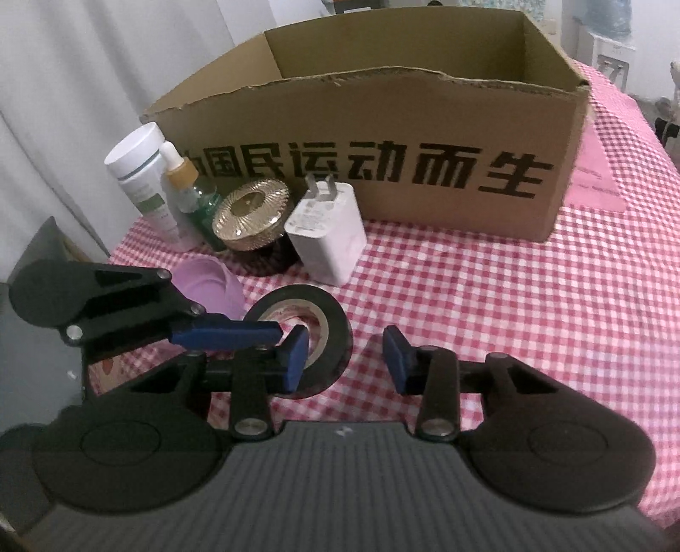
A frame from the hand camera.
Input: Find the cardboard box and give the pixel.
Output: (x=382, y=126)
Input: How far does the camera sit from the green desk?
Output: I can't tell, because I don't see any green desk.
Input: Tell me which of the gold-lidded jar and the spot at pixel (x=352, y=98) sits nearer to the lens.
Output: The spot at pixel (x=352, y=98).
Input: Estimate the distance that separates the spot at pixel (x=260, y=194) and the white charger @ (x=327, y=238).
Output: 6.7 centimeters.
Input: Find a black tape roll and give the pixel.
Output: (x=336, y=339)
